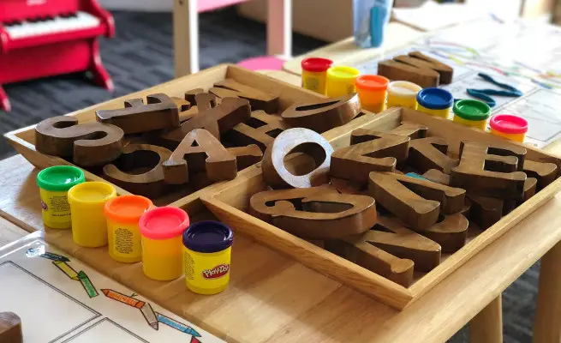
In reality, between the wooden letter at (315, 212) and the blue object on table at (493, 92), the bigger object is the wooden letter.
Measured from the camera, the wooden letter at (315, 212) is 4.5 ft away.
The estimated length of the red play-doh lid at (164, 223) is 0.2 ft.
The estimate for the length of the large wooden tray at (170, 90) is 1.6 ft.
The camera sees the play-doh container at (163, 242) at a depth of 4.2 ft.
